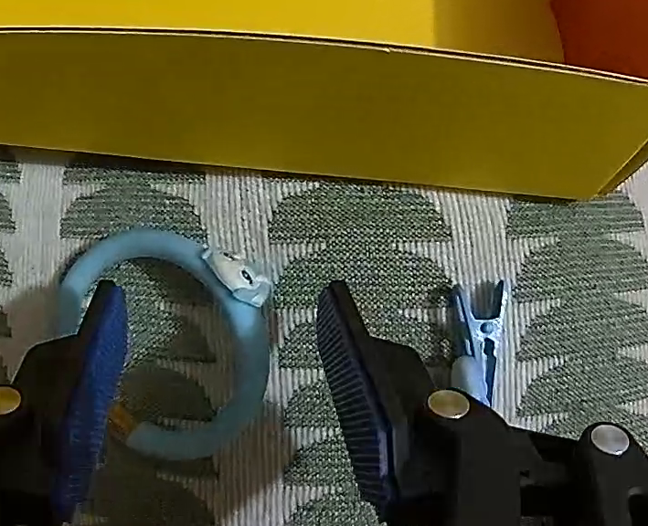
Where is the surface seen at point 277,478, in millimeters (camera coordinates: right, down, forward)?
(-10, 58, 143)

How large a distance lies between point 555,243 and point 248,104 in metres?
0.092

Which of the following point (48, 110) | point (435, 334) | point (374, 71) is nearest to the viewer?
point (374, 71)

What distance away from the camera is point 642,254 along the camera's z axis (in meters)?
0.152

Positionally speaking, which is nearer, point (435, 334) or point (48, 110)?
point (48, 110)

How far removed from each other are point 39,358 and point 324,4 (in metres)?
0.130

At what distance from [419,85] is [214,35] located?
0.132 feet

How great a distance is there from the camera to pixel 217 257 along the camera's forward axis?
0.469 ft

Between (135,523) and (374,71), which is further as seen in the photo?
(135,523)

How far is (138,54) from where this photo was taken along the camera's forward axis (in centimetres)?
10.1

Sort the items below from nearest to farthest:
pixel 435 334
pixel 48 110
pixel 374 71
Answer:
pixel 374 71 → pixel 48 110 → pixel 435 334

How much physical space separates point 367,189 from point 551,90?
59 mm

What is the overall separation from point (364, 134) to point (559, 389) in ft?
0.294

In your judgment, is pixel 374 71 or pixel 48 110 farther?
pixel 48 110

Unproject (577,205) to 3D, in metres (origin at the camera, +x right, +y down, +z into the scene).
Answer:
(0.074, -0.013, 0.152)

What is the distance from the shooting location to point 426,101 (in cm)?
11.0

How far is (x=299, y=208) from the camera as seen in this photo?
0.149m

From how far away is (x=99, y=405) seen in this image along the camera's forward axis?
89 millimetres

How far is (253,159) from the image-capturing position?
0.141 meters

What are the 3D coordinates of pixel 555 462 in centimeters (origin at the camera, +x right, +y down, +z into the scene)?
(3.7, 3.3, 8.1)

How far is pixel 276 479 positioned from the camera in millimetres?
143

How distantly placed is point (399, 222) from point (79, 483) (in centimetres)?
10.1

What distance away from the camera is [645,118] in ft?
0.349
